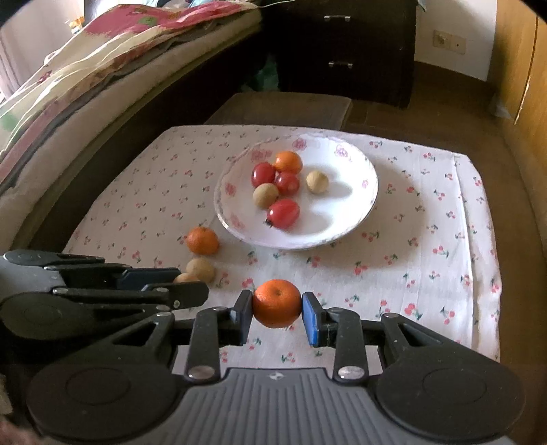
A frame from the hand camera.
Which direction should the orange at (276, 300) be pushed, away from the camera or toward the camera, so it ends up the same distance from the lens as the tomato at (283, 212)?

away from the camera

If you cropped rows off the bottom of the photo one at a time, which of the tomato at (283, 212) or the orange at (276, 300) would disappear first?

the orange

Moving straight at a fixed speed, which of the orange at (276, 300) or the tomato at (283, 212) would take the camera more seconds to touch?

the tomato

